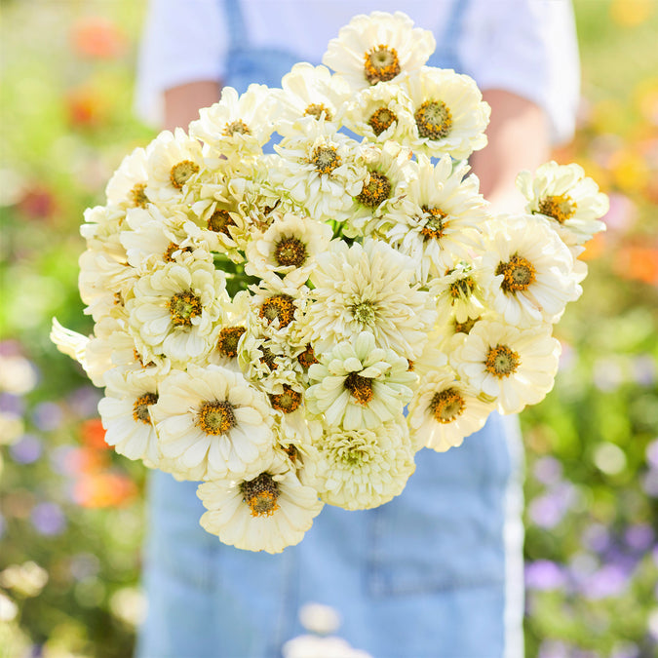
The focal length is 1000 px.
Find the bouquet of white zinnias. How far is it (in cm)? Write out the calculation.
Position in the image: (321, 285)
Edges: (114, 445), (555, 164)
Size in the image = √((555 - 114)² + (445 - 164)²) = 523 px
Actual size ≈ 32.0 cm
Distance = focal length · actual size / size in the image = 1000 · 32.0 / 523 = 61.2 cm
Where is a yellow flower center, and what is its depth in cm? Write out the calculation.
Position in the image: (261, 494)
Edges: (257, 476), (265, 516)
Size in the image = √((265 - 257)² + (516 - 476)²) = 41 px
Actual size ≈ 2.5 cm
Distance = focal length · actual size / size in the image = 1000 · 2.5 / 41 = 61.0 cm
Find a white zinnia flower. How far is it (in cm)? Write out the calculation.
Position in the image: (367, 299)
Edges: (311, 281), (435, 319)
Size in the image = √((435 - 311)² + (319 - 281)²) = 130 px
Actual size ≈ 7.7 cm
Distance = focal length · actual size / size in the image = 1000 · 7.7 / 130 = 59.2 cm
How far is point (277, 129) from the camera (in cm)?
63.2
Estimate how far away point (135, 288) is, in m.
0.60
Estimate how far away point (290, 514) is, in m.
0.62
